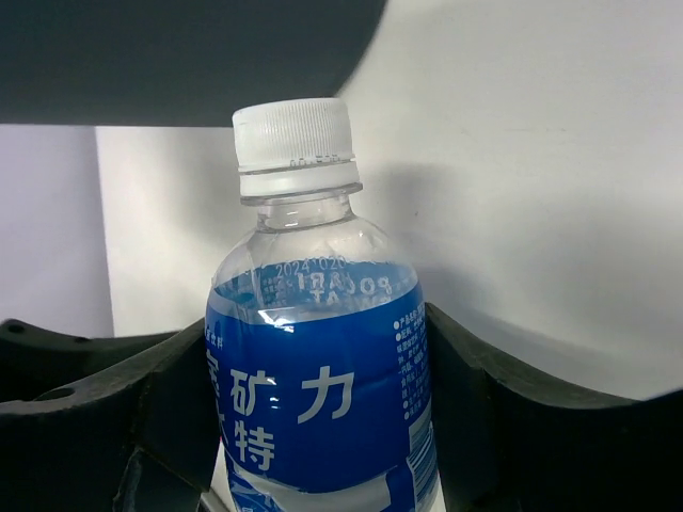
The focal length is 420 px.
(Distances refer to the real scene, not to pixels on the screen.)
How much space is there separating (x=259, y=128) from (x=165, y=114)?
3.16 inches

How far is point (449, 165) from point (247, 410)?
0.355 feet

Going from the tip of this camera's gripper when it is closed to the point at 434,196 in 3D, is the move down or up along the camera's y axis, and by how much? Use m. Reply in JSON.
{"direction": "up", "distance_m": 0.043}

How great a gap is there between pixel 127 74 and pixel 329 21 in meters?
0.073

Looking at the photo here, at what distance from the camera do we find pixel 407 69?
0.162 metres

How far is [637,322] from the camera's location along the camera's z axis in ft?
0.381

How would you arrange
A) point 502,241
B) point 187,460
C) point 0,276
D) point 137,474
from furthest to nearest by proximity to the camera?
point 0,276
point 502,241
point 187,460
point 137,474

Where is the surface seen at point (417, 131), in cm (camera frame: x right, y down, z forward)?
(2.9, -4.9, 16.3)

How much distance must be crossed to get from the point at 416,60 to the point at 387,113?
2.3 cm

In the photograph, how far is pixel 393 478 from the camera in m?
0.103

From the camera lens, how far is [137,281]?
1.558 ft

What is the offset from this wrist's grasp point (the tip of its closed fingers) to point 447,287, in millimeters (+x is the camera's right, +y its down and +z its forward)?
(45, -8, 13)

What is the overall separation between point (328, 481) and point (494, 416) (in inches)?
1.75

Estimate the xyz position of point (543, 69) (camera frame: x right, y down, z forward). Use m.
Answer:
(0.060, -0.057, 0.125)

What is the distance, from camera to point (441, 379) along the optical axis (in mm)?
115

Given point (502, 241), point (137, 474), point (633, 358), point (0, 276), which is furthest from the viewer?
point (0, 276)

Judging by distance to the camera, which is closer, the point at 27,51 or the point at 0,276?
the point at 27,51

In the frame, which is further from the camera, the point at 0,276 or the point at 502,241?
the point at 0,276

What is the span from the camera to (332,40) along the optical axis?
0.163m

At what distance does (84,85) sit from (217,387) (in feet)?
0.344

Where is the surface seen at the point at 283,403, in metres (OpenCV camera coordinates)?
(-0.014, 0.033, 0.096)

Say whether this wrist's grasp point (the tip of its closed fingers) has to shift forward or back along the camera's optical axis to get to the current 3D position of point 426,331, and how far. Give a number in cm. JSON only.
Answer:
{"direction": "back", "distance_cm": 2.3}

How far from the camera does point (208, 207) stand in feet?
1.015

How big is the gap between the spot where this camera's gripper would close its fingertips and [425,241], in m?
0.049

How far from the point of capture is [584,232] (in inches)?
4.85

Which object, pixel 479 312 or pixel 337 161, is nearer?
pixel 337 161

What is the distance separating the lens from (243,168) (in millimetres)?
110
